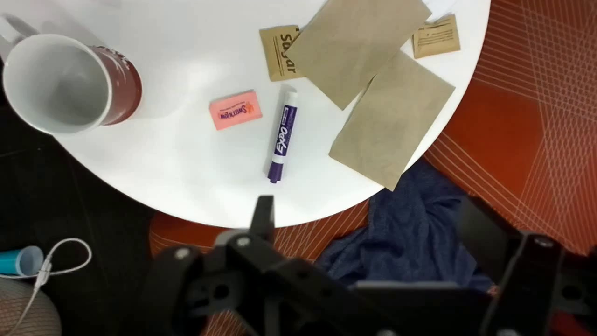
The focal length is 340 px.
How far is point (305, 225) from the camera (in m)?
0.763
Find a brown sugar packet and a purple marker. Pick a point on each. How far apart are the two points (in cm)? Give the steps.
Brown sugar packet: at (278, 36), depth ≈ 41.9 cm
Purple marker: at (289, 111), depth ≈ 43.2 cm
Offset across the image ≈ 9.0 cm
Depth offset = 43.2 − 41.9 = 1.3 cm
Total distance = √(offset across the image² + depth offset²) = √(9.0² + 1.3²) = 9.1 cm
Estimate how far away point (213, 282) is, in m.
0.111
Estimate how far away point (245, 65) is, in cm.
42.2
